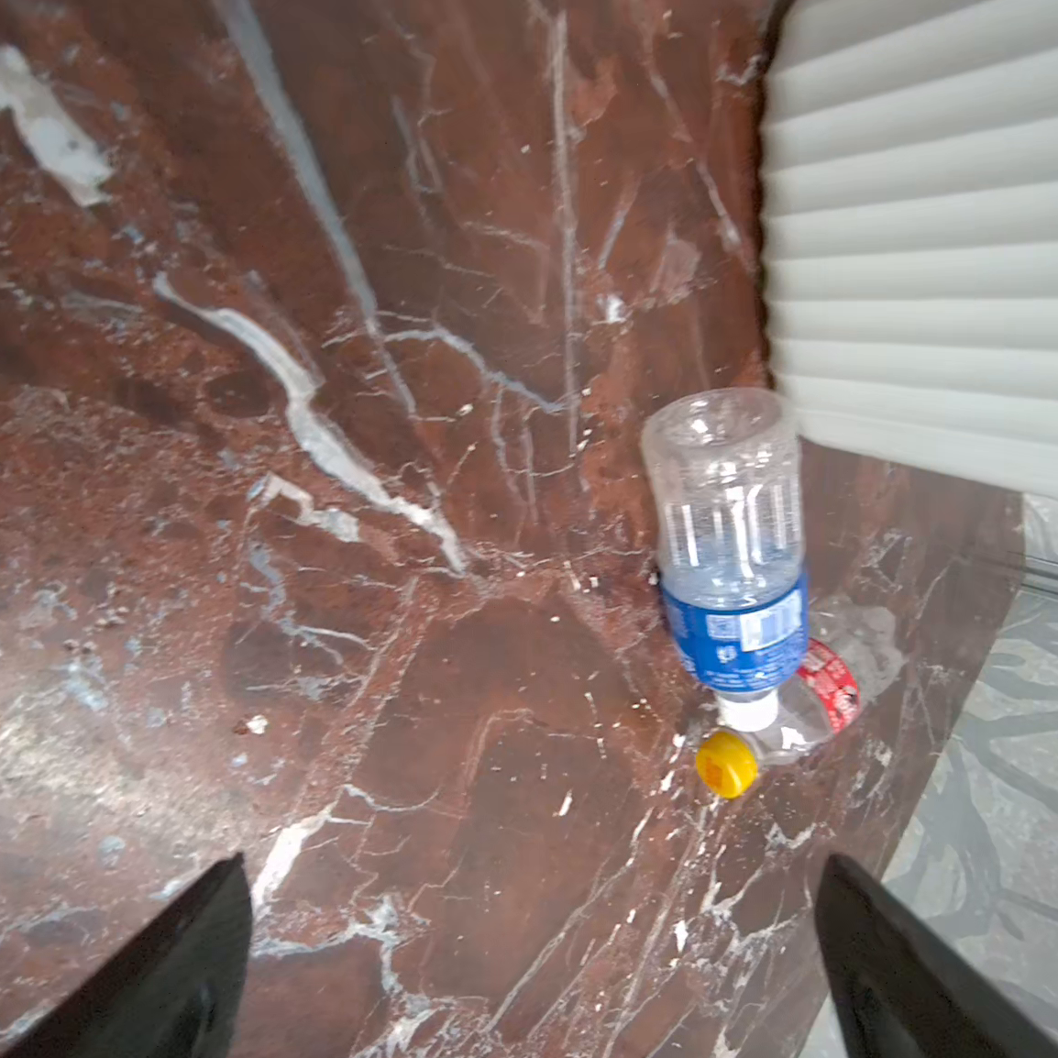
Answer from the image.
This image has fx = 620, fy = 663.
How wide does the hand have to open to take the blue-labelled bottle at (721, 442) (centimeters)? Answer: Around 6.1 centimeters.
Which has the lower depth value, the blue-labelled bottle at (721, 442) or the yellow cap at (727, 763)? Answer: The blue-labelled bottle.
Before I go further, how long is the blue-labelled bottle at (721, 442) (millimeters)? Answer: Around 164 millimeters.
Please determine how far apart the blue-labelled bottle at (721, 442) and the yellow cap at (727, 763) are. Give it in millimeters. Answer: Around 167 millimeters.
